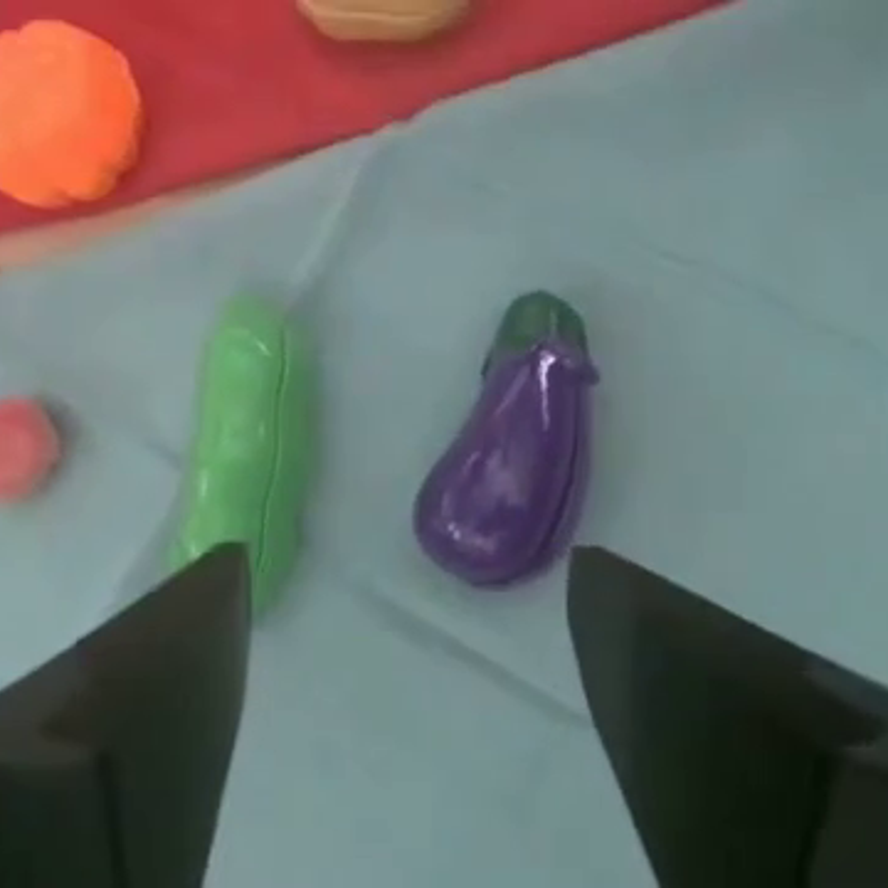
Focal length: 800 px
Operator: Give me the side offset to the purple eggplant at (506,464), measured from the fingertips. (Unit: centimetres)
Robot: 2.5 cm to the right
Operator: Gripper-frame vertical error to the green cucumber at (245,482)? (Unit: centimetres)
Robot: 2.5 cm down
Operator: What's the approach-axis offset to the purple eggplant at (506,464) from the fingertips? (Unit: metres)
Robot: 0.074 m
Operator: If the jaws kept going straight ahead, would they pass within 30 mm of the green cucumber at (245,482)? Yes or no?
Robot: no
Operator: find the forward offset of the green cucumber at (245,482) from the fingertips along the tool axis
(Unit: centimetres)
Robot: 9.0 cm
